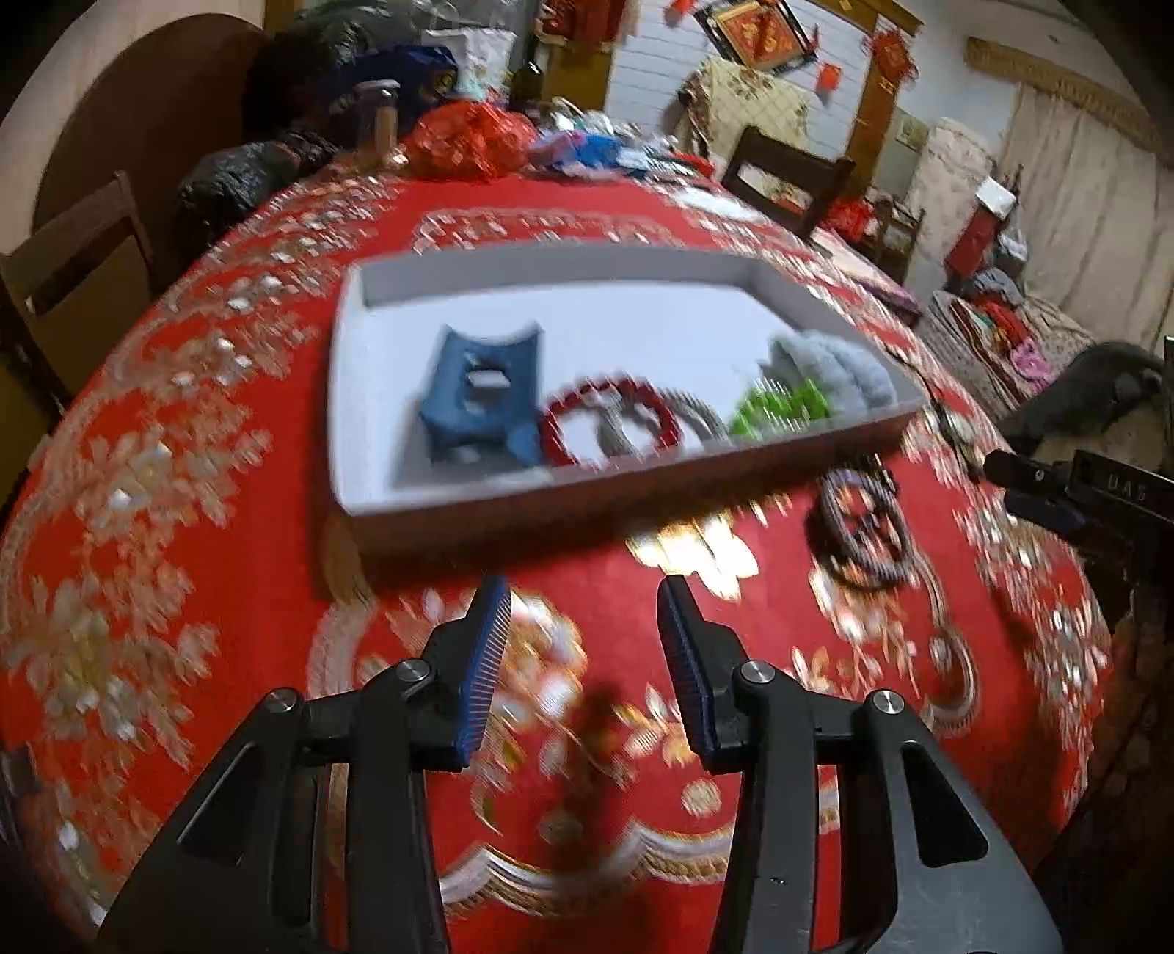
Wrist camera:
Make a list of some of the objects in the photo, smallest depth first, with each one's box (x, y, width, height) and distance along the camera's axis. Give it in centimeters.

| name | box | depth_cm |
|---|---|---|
| blue plastic stand | [420, 328, 125, 138] | 17.0 |
| red bead bracelet | [539, 376, 143, 90] | 20.7 |
| light blue fuzzy cloth | [764, 327, 133, 89] | 21.9 |
| gray hair tie | [597, 390, 131, 68] | 22.3 |
| green plastic hair clip | [729, 379, 101, 60] | 22.4 |
| white box | [328, 243, 597, 310] | 30.5 |
| red plastic bag | [404, 101, 133, 79] | 52.7 |
| dark wooden chair | [721, 126, 134, 115] | 59.3 |
| dark wooden chair | [865, 199, 60, 86] | 235.6 |
| red plastic bag | [823, 197, 50, 45] | 237.9 |

